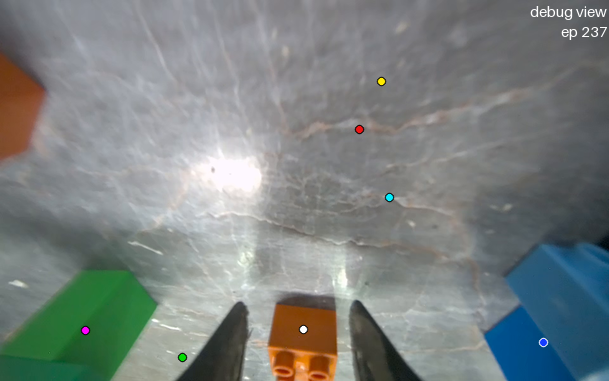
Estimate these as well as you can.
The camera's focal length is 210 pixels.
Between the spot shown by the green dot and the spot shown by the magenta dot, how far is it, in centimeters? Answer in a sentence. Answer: Going straight from the spot shown by the magenta dot to the spot shown by the green dot covers 9.7 cm.
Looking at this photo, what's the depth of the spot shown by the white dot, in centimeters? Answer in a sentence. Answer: Seen from the camera, the spot shown by the white dot lies at a depth of 10.1 cm.
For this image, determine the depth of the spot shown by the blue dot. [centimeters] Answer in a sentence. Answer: From the lens, the spot shown by the blue dot is about 8.0 cm away.
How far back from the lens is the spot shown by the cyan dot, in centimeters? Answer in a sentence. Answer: The spot shown by the cyan dot has a depth from the camera of 7.1 cm.
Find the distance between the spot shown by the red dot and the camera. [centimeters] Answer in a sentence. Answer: The picture puts the spot shown by the red dot at a depth of 6.1 cm.
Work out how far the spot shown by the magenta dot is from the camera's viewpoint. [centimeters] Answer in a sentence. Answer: The spot shown by the magenta dot is at a depth of 9.4 cm.
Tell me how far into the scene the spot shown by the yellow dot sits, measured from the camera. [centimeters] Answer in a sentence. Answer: The estimated depth of the spot shown by the yellow dot from the camera is 5.4 cm.
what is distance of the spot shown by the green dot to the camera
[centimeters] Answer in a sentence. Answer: The spot shown by the green dot lies at roughly 16.7 cm from the camera.
